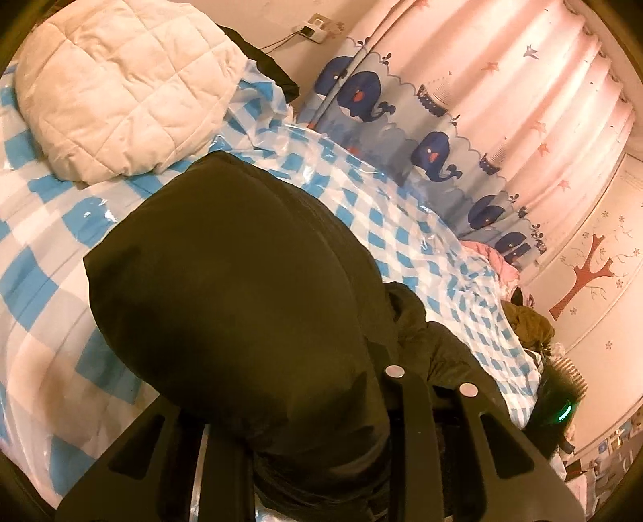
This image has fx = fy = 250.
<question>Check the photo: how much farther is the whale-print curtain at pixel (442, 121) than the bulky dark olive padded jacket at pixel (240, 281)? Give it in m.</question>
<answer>0.786</answer>
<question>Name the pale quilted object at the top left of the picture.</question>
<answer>A cushion or folded quilt</answer>
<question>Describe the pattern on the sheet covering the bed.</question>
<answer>It has a blue and white checked pattern.</answer>
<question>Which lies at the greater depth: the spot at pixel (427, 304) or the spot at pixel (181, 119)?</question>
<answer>spot at pixel (427, 304)</answer>
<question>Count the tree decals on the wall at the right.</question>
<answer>One</answer>
